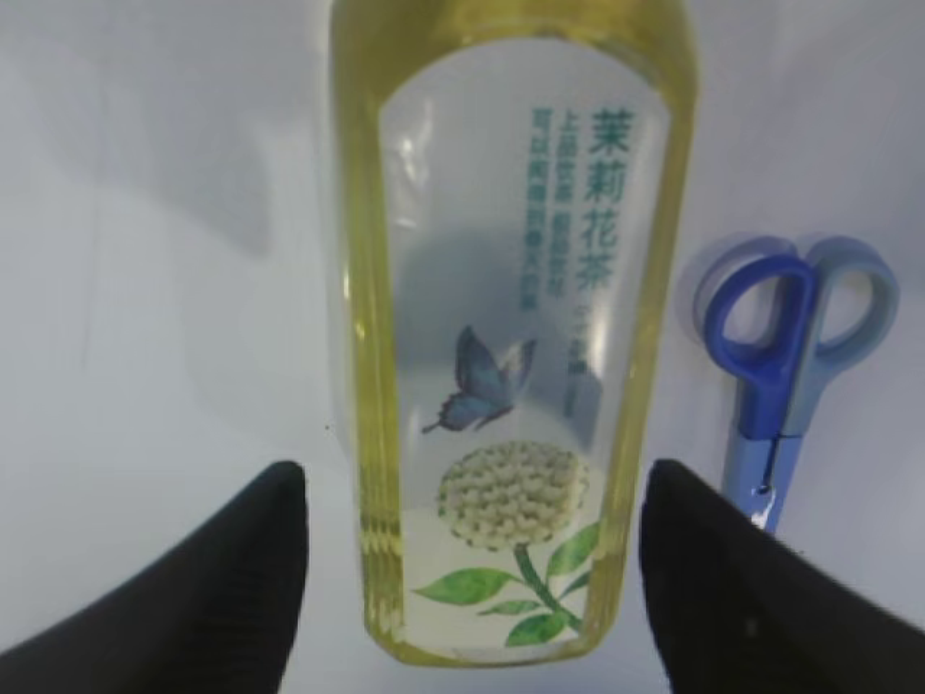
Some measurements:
Input: Report the horizontal and vertical correction that brings the gripper in line with the bottle at [506, 333]. Tell me briefly.
Output: Move the gripper 0.5 cm right and 3.0 cm up.
Input: what's the forward distance to the bottle at [506, 333] from the fingertips along the gripper's pointing direction
Tell me briefly.
Output: Close to 0.6 cm.
